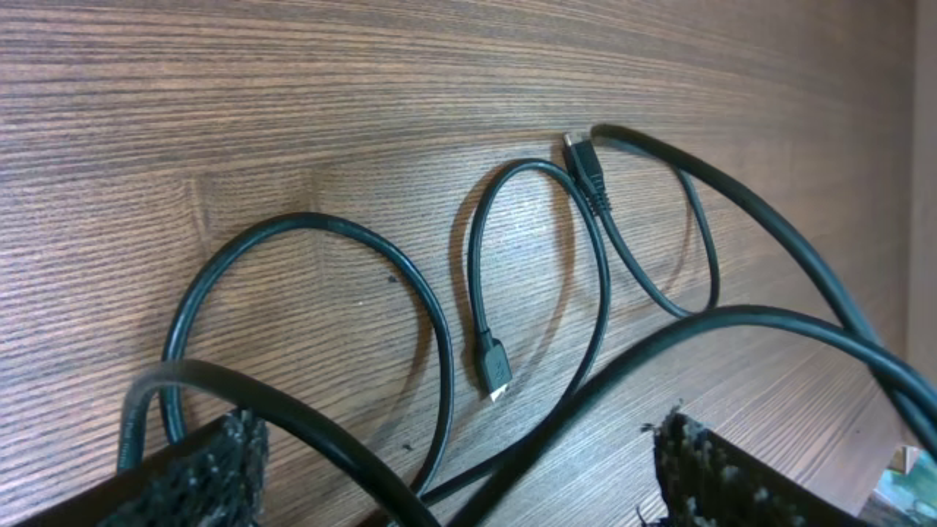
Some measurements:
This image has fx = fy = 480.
Operator: How far past the fingertips, in the pointing direction, is the small plug @ (489, 352)? A rough figure will do.
Robot: The small plug @ (489, 352) is 0.10 m ahead.
Operator: Q: lateral offset of the small plug @ (489, 352) from the end effector's fingertips. A rough figure will do.
Robot: Something like 0.01 m to the right.
